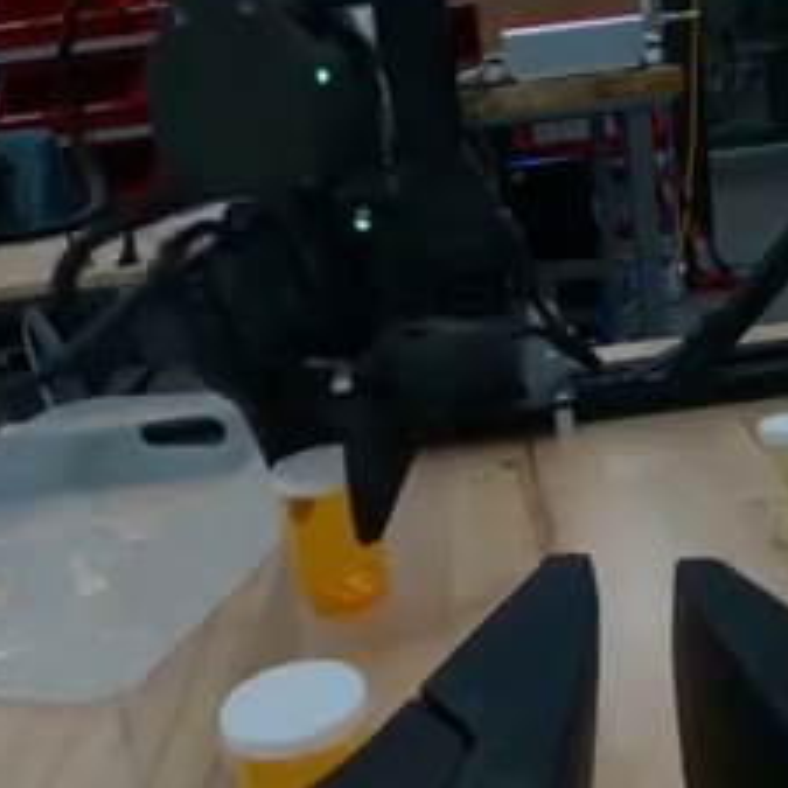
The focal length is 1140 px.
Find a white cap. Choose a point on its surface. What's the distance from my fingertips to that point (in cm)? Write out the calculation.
Where the fingertips would meet: pixel (652, 622), depth ≈ 11.0 cm
White cap: pixel (295, 709), depth ≈ 34.7 cm
Forward = object depth − fingertip depth = 34.7 − 11.0 = 23.7 cm
Right of the fingertips ≈ -8.7 cm
Down from the fingertips ≈ 6.8 cm
Straight-line distance = √(forward² + right² + down²) = √(23.7² + (-8.7)² + 6.8²) = 26.1 cm
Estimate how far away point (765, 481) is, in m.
0.64
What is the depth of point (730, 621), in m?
0.09
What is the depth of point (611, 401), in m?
0.77
